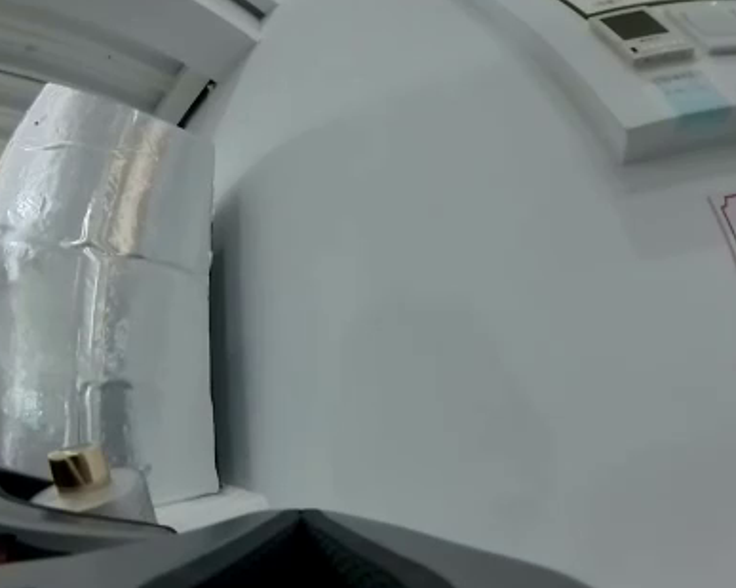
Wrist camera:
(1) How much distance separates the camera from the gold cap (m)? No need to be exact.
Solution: 0.07
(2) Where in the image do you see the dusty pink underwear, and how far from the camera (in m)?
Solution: Dusty pink underwear not visible
